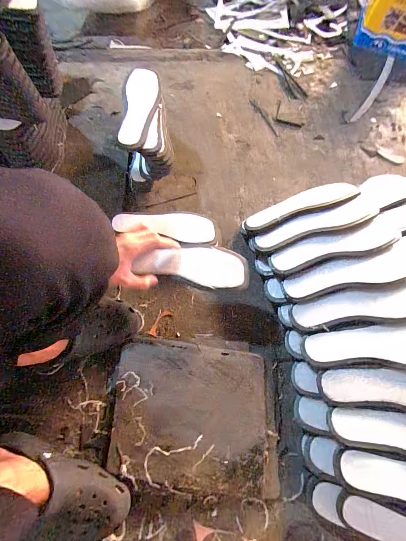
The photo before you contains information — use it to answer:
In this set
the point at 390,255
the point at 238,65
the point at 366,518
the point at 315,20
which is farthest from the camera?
the point at 315,20

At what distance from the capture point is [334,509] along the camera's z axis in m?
0.483

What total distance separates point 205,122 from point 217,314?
1.972ft

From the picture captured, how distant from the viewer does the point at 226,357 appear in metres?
0.576

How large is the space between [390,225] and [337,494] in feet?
1.684

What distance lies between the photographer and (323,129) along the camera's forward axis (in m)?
0.848

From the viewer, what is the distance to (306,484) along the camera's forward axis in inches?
20.11

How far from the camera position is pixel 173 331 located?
61.0 centimetres

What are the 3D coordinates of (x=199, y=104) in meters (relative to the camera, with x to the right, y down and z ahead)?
(-0.014, -0.538, 0.899)

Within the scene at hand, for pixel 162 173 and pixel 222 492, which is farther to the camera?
pixel 162 173

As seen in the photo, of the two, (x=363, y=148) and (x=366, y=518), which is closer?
(x=366, y=518)

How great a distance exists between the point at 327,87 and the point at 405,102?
0.248 m

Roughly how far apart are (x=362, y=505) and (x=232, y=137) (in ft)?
2.877

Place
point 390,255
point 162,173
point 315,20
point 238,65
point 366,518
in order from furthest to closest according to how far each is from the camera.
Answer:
point 315,20
point 238,65
point 162,173
point 390,255
point 366,518

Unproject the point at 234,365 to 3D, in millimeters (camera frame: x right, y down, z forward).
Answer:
(62, 191, 568)

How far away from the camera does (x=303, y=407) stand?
1.775ft

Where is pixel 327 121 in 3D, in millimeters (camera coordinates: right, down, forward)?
(379, -456, 859)

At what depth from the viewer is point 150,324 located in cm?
61.4

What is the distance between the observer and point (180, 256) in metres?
0.548

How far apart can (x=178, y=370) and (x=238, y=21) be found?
51.32 inches

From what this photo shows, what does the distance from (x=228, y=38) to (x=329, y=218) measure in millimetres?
867

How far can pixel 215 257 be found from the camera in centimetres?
55.4

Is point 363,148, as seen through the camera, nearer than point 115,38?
Yes
